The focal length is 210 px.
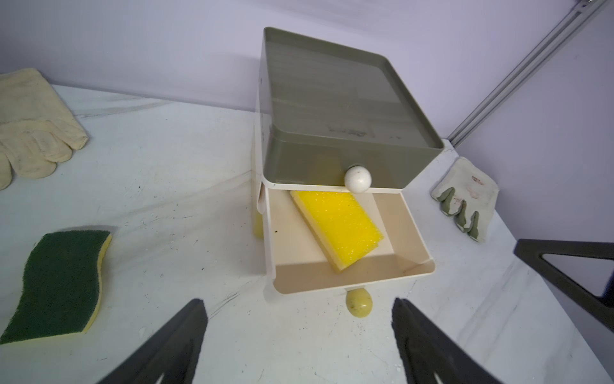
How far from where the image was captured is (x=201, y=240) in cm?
33.3

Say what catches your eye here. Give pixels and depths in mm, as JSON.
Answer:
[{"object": "yellow sponge", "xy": [338, 225], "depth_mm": 265}, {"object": "cabinet", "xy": [336, 109], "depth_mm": 244}]

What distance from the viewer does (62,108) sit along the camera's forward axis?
0.39 meters

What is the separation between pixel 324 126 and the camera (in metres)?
0.22

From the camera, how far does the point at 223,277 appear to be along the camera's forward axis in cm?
31.2

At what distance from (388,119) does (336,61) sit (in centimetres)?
12.0

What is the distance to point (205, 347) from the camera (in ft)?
0.87

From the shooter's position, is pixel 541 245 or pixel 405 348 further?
pixel 541 245

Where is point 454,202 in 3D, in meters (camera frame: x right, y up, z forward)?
(0.375, -0.031, 0.529)

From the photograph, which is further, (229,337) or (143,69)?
(143,69)

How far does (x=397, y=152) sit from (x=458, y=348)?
19.5 centimetres

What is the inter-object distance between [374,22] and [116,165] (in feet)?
1.81

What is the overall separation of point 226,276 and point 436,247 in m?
0.41

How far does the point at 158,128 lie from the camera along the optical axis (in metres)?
0.43

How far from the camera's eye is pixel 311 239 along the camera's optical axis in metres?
0.29

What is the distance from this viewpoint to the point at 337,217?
271mm

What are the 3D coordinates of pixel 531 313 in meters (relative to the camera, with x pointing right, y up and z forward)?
(0.449, -0.228, 0.420)

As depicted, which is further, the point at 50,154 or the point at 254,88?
the point at 254,88
